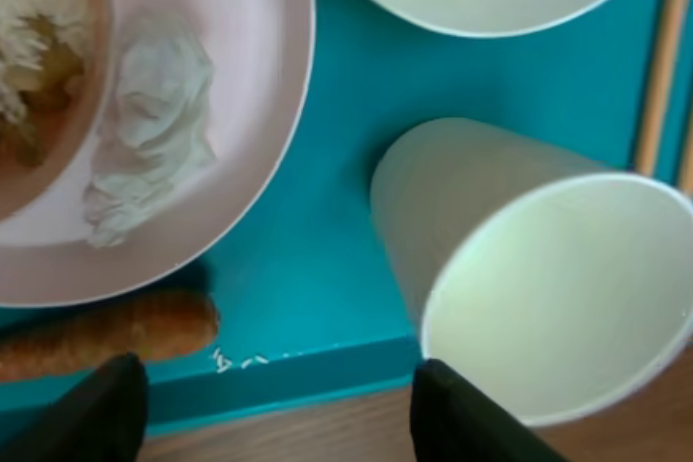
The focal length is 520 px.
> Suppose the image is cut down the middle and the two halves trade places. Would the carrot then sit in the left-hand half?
no
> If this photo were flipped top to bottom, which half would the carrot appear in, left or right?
left
